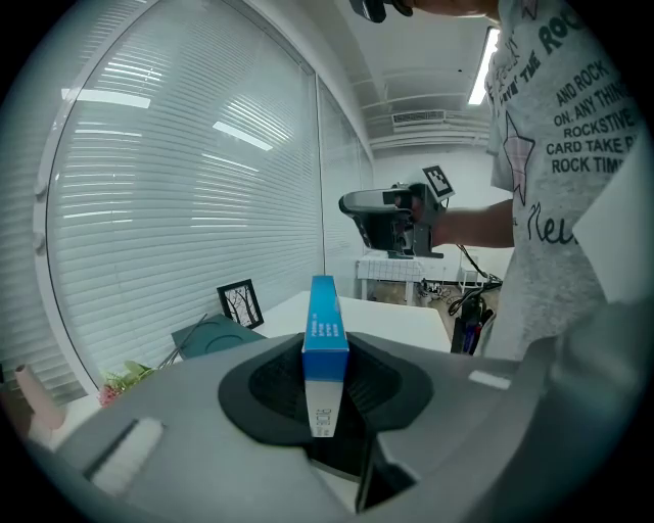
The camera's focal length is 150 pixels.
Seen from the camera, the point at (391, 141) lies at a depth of 2.489 metres.
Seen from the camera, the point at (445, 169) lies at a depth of 2.549 metres.
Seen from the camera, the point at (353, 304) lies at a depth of 0.619 metres.
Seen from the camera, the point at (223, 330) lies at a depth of 0.307 metres.
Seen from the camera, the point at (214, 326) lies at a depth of 0.319 metres.
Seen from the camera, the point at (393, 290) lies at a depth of 2.754 metres.
